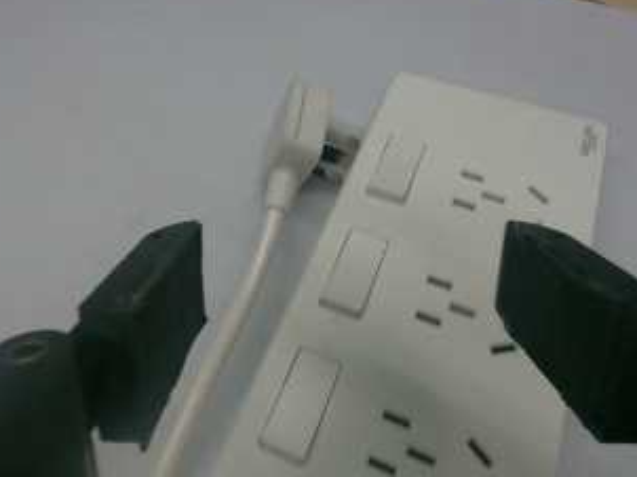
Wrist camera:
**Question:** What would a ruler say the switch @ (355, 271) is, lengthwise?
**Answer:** 2.6cm

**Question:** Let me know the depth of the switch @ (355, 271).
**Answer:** 14.8cm

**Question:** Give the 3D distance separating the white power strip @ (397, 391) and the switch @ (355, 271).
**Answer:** 3.8cm

